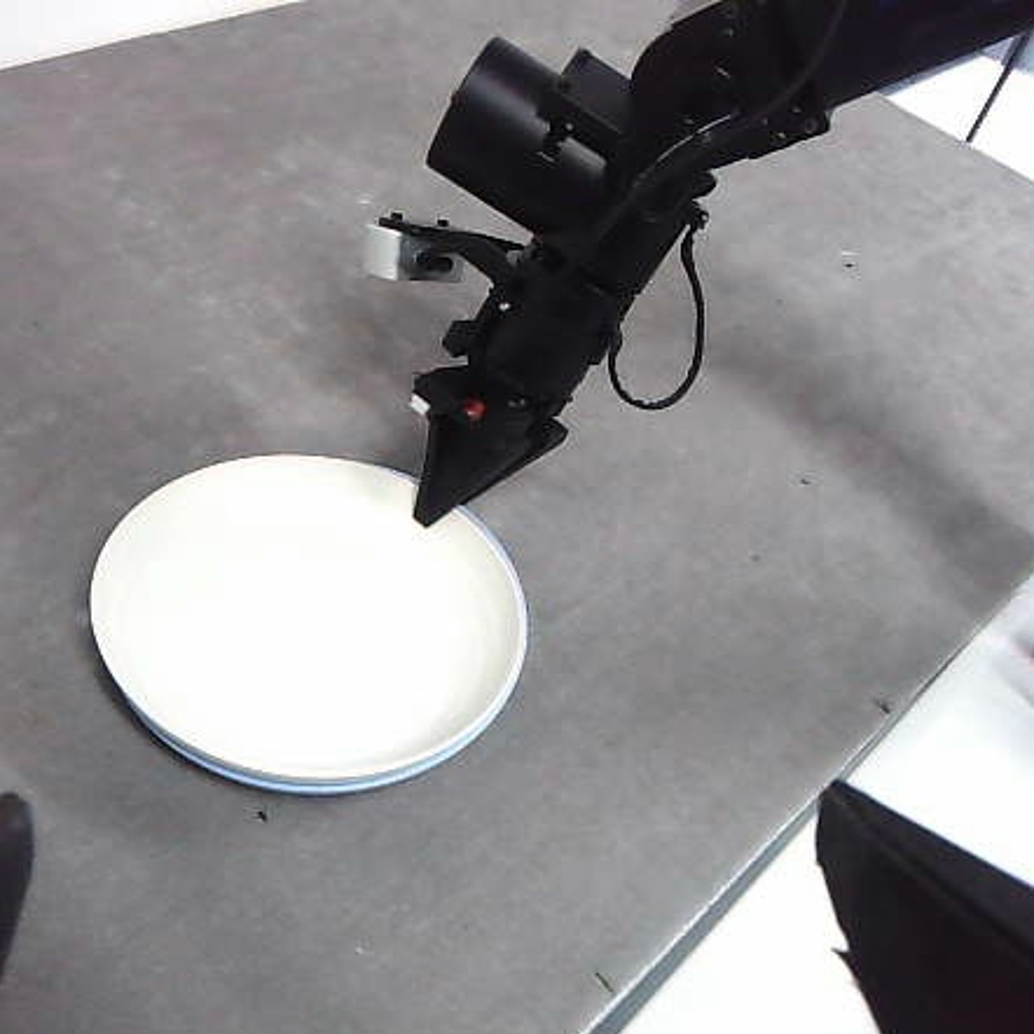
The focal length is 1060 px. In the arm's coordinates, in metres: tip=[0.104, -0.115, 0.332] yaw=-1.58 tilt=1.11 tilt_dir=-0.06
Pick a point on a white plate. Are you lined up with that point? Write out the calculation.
White plate: at (307, 614)
Spot straight below the gripper: below the picture
Gap right in the picture ≈ -0.031 m
Gap up in the picture ≈ 0.280 m
Picture right, in the arm's axes = (cos(yaw), sin(yaw)) = (cos(-1.58), sin(-1.58)) = (-0.009, -1.000)
Picture up, in the arm's axes = (-sin(yaw), cos(yaw)) = (1.000, -0.009)
Move = gap right * picture right + gap up * picture up = -0.031 * (-0.009, -1.000) + 0.280 * (1.000, -0.009) = (0.280, 0.028) m
Target = tip + move = (0.104, -0.115) + (0.280, 0.028) = (0.384, -0.087) m
Distance to move = sqrt(0.280^2 + 0.028^2) = 0.281 m
Lined up (within 0.02 m)? 0.281 >= 0.02, so no
